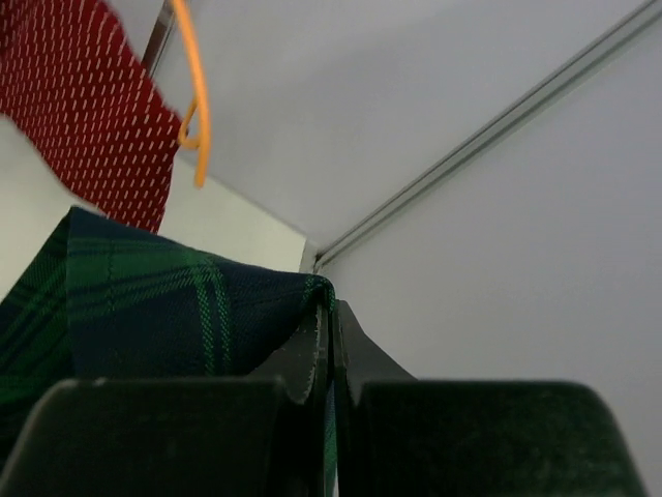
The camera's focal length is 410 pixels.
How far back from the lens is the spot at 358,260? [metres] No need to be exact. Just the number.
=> 0.84
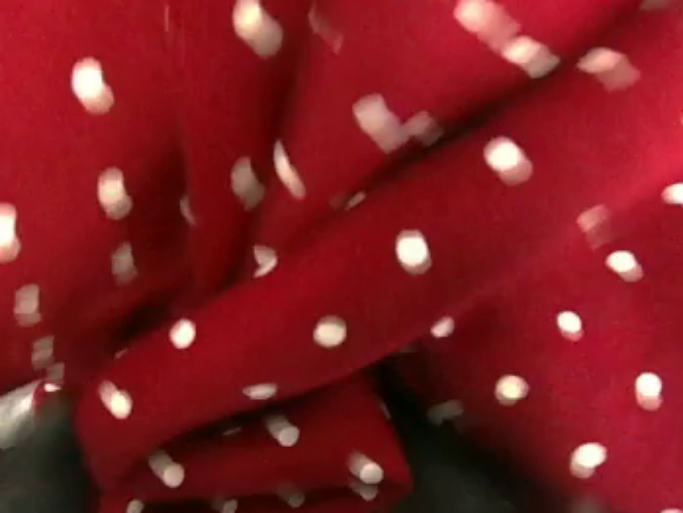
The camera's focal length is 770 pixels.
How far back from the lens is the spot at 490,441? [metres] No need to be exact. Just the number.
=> 0.10
